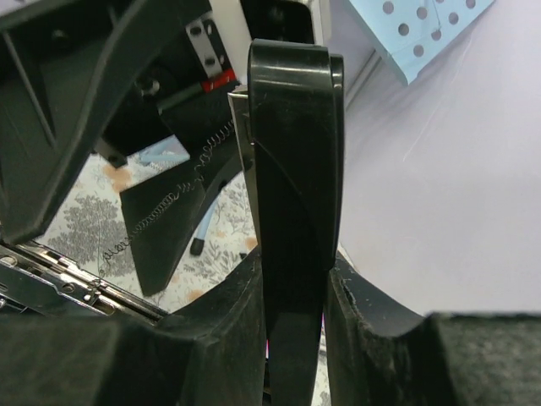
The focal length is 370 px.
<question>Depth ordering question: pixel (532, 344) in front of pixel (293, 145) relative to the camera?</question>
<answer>yes</answer>
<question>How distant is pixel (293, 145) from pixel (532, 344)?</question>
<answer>approx. 7.1 centimetres</answer>
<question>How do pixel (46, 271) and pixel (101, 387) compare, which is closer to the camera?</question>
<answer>pixel (101, 387)</answer>
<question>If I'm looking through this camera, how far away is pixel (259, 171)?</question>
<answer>approx. 9.7 centimetres</answer>
